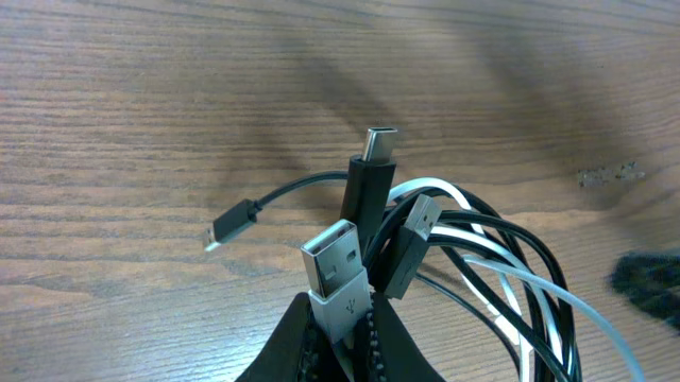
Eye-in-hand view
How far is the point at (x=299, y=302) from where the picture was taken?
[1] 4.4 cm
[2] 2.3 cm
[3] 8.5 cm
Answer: [3] 8.5 cm
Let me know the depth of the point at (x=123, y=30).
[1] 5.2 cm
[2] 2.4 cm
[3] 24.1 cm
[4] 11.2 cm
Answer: [3] 24.1 cm
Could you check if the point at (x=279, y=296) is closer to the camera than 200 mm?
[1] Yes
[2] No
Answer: [2] No
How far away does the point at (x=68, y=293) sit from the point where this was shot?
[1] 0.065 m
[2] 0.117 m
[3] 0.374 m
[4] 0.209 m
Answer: [4] 0.209 m
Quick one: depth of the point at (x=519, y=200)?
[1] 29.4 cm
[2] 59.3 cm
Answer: [1] 29.4 cm
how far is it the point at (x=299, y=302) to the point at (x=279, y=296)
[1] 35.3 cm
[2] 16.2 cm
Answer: [2] 16.2 cm
